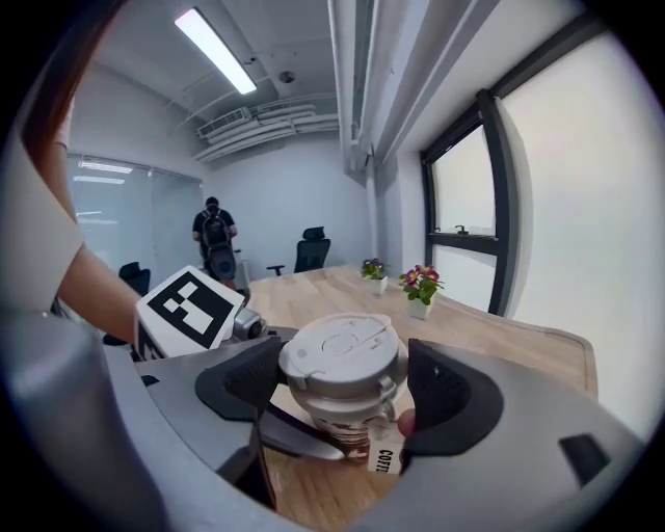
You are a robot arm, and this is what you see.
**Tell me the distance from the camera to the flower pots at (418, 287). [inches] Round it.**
16

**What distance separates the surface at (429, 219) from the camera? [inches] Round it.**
56

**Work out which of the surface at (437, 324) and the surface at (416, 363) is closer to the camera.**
surface at (416, 363)

